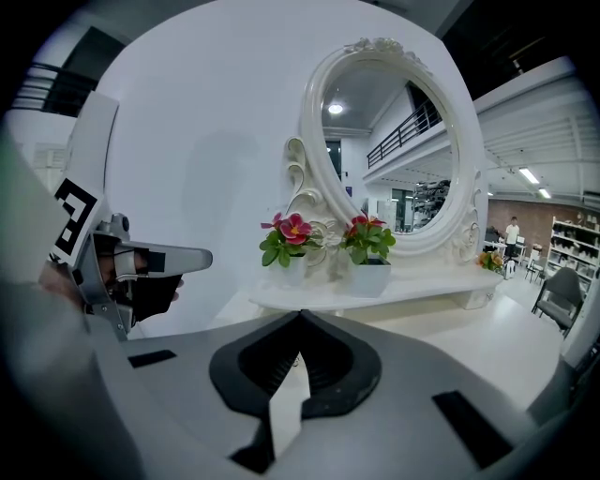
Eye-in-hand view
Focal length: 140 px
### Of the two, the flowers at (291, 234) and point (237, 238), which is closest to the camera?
the flowers at (291, 234)

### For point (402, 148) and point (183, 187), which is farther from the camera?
point (402, 148)

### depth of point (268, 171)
345mm

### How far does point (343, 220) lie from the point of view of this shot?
310mm

